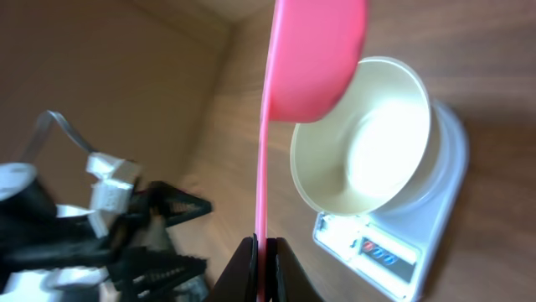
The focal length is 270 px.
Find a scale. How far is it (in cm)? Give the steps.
Pixel: (383, 242)
Edges: (356, 273), (463, 130)
Apparent size = √((463 - 356)² + (273 - 130)²) = 179 px
Actual size ≈ 19.9 cm
Depth = focal length · actual size / apparent size = 270 · 19.9 / 179 = 30.0 cm
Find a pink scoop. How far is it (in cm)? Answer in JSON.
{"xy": [316, 39], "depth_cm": 11.0}
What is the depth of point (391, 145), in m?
0.29
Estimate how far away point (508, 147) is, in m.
0.25
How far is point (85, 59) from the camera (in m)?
0.82
